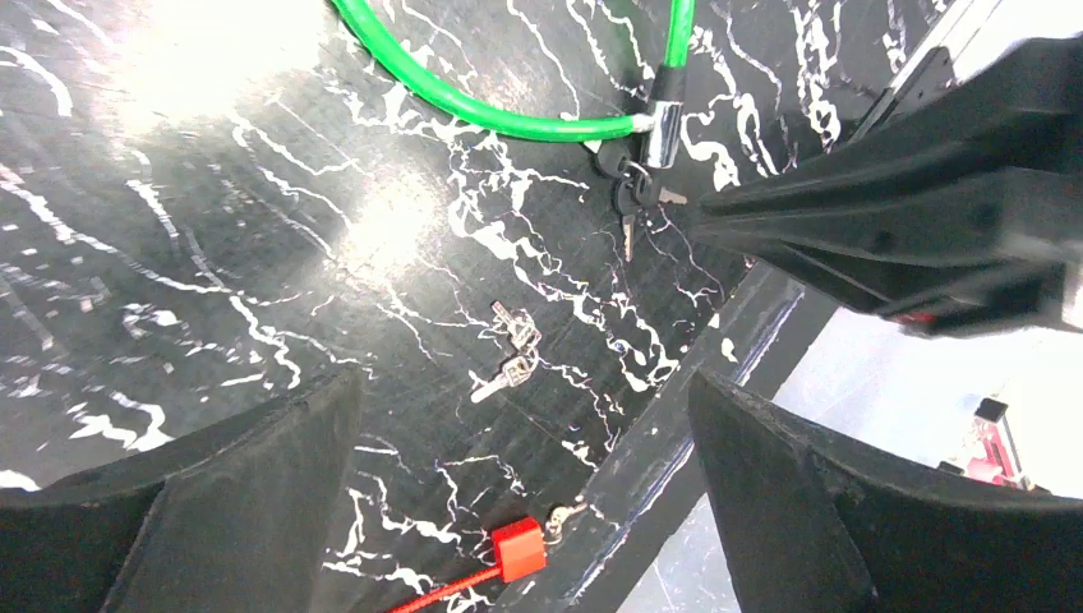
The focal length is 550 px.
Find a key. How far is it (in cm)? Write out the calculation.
Pixel: (516, 370)
Opposite edges: (471, 398), (529, 363)
Size in the image = sqrt((529 - 471)^2 + (398 - 363)^2) = 68 px
Real size ≈ 2.9 cm
Depth = focal length * real size / size in the image = 550 * 2.9 / 68 = 23.5 cm
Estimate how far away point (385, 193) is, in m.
0.161
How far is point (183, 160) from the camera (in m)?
0.129
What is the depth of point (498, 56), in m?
0.157
